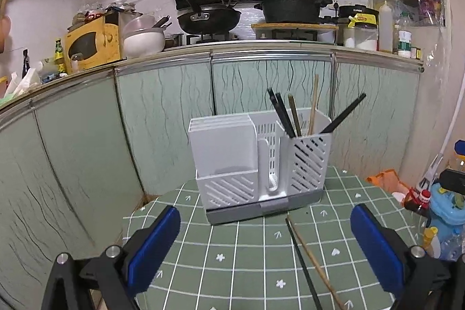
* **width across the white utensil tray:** 167mm
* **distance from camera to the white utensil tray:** 344mm
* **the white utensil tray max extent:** 237mm
